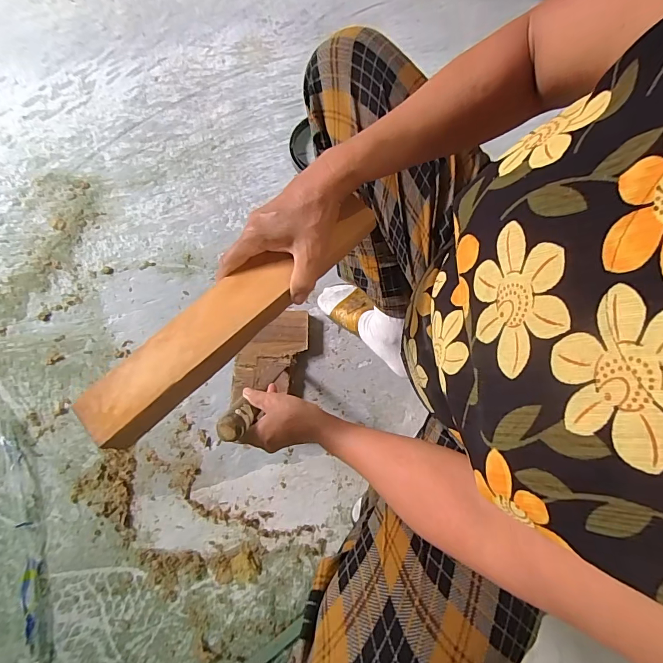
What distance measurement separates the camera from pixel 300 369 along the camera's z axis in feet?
2.248

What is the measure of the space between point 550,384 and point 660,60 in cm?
15.9

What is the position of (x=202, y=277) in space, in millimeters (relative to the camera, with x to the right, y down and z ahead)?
(-240, -100, 734)

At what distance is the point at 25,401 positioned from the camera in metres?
0.658

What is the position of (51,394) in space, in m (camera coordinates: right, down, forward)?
(-0.471, 0.107, 0.665)

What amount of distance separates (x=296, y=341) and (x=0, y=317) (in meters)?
0.524

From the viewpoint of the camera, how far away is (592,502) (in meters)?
0.176

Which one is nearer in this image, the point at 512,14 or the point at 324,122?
the point at 324,122

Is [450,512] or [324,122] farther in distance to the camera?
[324,122]

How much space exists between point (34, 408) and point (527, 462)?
0.749 metres

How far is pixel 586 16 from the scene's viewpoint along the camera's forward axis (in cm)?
25.0

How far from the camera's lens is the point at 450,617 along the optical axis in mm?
286

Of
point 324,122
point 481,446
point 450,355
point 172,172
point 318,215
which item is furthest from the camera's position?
point 172,172

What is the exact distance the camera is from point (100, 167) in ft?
2.581

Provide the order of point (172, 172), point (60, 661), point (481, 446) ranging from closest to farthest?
1. point (481, 446)
2. point (60, 661)
3. point (172, 172)

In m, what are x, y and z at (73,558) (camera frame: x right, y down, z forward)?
(-0.389, 0.342, 0.597)

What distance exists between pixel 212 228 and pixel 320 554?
0.601 m

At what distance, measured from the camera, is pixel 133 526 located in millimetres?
612

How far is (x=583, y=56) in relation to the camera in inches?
9.93

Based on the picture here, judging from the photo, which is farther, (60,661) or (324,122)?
(60,661)

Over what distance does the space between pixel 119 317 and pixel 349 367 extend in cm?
42.1

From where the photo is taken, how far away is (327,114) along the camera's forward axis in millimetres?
441

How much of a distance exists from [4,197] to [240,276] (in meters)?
0.703
